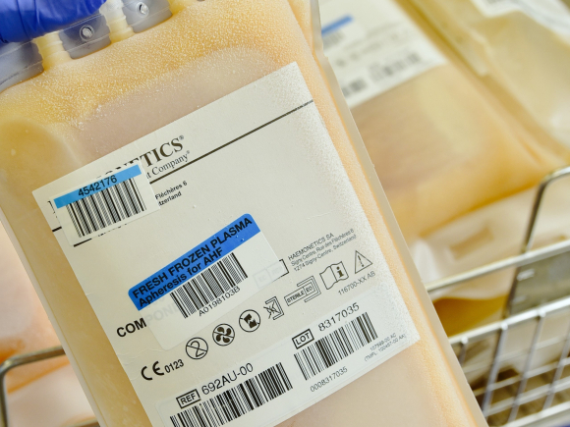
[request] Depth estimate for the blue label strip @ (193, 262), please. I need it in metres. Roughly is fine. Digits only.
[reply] 0.24
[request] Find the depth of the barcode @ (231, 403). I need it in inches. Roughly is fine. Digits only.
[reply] 10
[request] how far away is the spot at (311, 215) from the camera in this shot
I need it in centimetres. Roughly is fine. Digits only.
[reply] 25
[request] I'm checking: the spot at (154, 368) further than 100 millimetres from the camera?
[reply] Yes
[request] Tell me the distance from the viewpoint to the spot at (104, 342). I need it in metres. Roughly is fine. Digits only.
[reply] 0.25
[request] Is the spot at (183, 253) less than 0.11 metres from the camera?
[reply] No
